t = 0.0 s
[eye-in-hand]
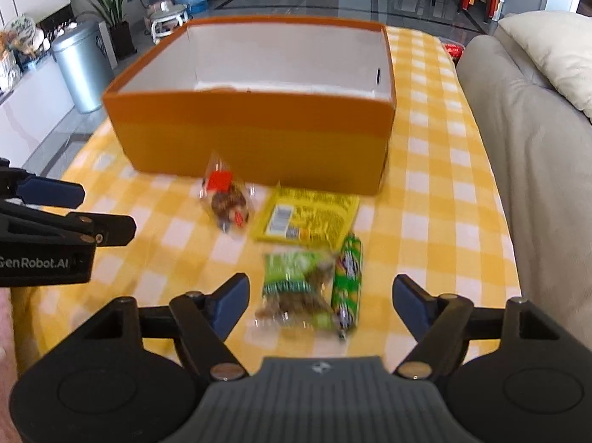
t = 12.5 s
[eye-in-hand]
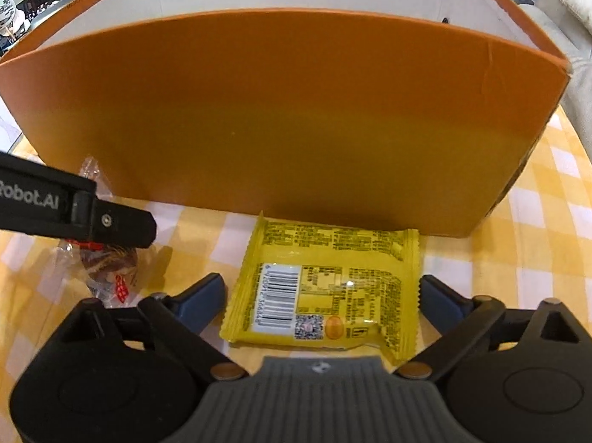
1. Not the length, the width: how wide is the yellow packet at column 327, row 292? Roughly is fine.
8 centimeters
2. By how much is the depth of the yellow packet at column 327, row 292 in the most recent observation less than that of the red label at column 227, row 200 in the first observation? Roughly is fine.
14 centimeters
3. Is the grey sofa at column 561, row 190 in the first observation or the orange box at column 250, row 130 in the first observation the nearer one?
the orange box
